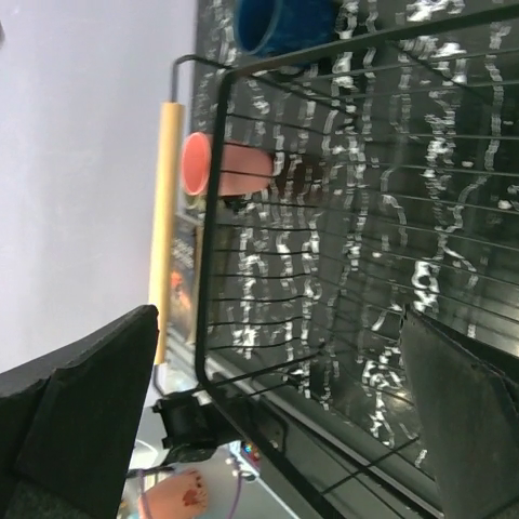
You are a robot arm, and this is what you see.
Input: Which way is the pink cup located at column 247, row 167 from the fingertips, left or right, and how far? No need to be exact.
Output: left 0.04 m
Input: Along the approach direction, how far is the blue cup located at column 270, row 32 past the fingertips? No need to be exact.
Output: 0.39 m
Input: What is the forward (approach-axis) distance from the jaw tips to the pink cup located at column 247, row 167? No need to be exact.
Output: 0.37 m
